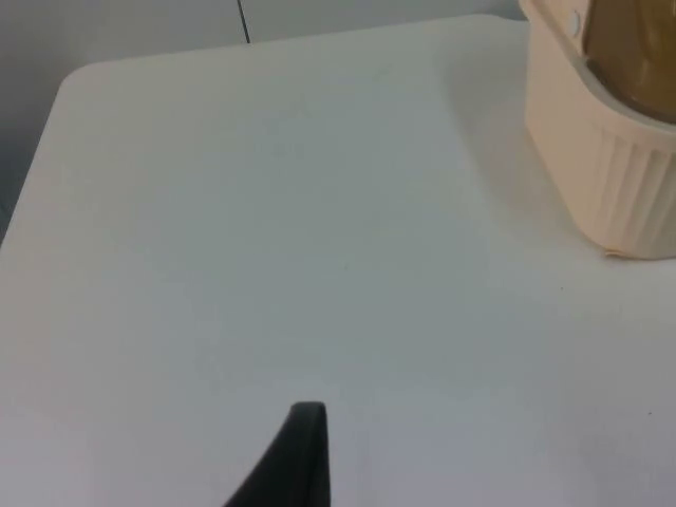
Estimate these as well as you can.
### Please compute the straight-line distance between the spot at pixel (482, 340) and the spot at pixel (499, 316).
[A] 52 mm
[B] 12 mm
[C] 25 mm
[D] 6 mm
[C] 25 mm

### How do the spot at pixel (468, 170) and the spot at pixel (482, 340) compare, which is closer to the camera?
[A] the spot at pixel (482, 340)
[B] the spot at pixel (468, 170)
[A] the spot at pixel (482, 340)

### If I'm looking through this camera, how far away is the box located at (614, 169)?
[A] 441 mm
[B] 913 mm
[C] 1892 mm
[A] 441 mm

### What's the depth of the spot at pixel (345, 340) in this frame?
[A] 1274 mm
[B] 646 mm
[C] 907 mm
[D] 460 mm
[D] 460 mm

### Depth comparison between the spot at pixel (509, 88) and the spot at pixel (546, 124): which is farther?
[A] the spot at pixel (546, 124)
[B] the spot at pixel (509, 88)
[B] the spot at pixel (509, 88)

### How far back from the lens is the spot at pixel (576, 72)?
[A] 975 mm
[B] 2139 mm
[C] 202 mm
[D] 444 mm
[D] 444 mm

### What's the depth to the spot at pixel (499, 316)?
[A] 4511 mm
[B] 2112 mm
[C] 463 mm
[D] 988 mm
[C] 463 mm

